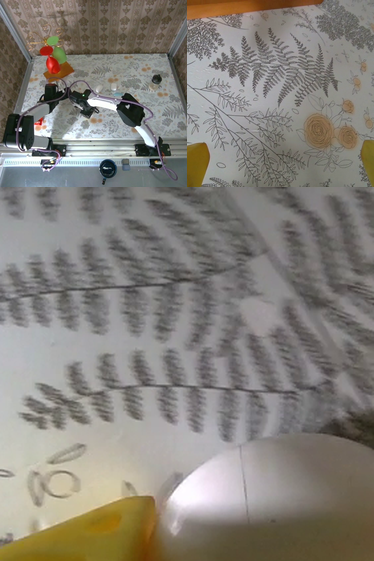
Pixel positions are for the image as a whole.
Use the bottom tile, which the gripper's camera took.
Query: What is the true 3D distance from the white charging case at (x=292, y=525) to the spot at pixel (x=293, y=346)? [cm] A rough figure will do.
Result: Estimated: 3 centimetres.
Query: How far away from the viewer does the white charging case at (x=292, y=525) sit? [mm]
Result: Looks like 77 millimetres.
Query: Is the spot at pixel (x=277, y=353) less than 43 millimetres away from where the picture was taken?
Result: No
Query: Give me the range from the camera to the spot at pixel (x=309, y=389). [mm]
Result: It's 89 millimetres away.
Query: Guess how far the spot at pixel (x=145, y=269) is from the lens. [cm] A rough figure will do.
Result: Estimated at 8 centimetres.
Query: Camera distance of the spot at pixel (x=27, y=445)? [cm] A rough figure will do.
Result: Maybe 10 centimetres.
